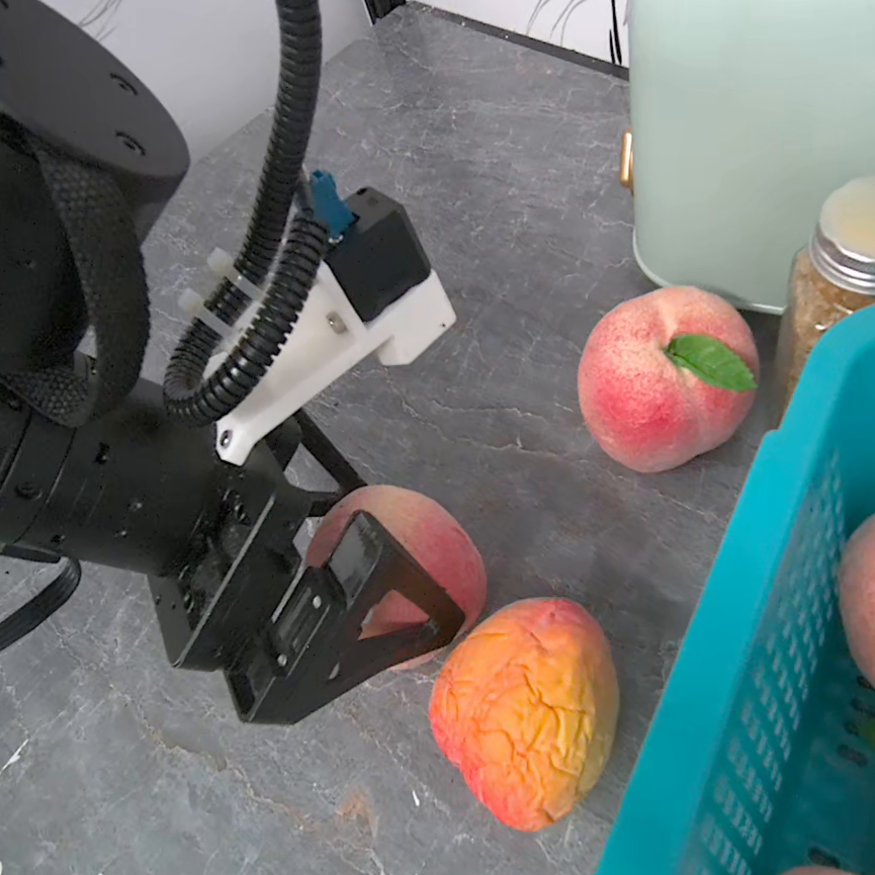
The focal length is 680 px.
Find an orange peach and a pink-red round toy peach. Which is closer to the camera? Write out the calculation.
Orange peach: pixel (528, 686), depth ≈ 22.9 cm
Pink-red round toy peach: pixel (670, 365), depth ≈ 28.2 cm
Depths: 22.9 < 28.2
Closer: orange peach
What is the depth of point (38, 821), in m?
0.312
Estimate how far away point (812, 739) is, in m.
0.255
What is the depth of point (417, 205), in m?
0.481
